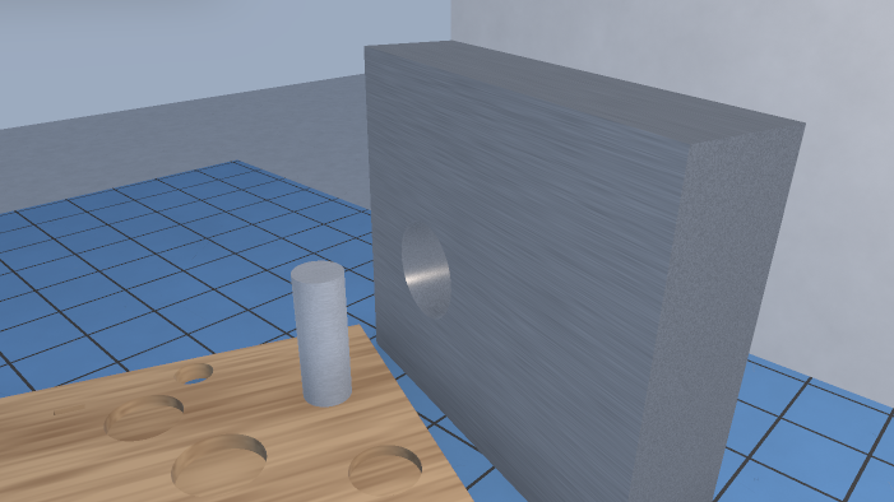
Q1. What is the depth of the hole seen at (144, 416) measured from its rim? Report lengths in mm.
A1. 7

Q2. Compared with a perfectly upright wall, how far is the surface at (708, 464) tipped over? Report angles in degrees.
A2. 0

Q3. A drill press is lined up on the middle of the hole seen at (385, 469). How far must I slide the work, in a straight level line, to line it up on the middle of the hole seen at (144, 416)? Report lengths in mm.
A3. 126

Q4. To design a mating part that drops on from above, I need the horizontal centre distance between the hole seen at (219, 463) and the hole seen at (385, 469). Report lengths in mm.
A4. 74

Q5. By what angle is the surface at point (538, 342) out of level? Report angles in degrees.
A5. 90

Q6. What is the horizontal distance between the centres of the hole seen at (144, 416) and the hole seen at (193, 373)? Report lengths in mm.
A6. 39

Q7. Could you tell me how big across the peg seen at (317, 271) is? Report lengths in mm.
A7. 25

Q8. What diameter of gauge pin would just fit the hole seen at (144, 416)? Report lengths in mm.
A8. 36

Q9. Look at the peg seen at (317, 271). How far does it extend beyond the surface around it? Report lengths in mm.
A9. 70

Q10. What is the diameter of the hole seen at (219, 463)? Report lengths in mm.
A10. 41

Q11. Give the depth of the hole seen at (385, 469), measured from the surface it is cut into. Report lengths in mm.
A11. 6

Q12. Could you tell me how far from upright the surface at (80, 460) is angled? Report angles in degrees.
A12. 90

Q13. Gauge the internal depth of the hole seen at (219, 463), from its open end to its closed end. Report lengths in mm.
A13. 9

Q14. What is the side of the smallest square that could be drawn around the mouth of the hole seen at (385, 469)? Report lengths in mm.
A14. 33

